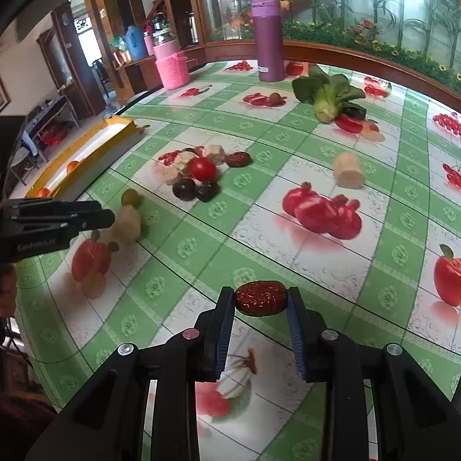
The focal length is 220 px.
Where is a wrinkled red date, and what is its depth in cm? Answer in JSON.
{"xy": [261, 294], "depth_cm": 11.1}
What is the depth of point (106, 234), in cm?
22.9
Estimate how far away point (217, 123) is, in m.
0.327
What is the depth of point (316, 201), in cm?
22.8
